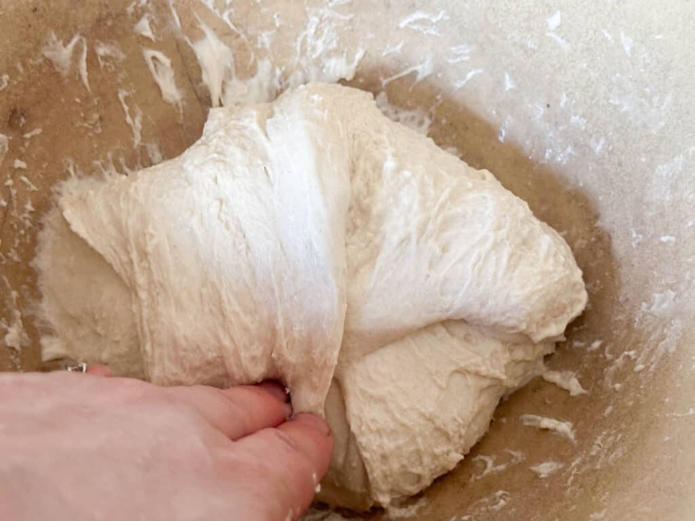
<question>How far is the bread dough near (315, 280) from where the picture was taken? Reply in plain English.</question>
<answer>The depth of the bread dough near (315, 280) is 14.9 inches.</answer>
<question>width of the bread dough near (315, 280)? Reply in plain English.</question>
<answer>Width-wise, the bread dough near (315, 280) comes in at 8.7 inches.</answer>
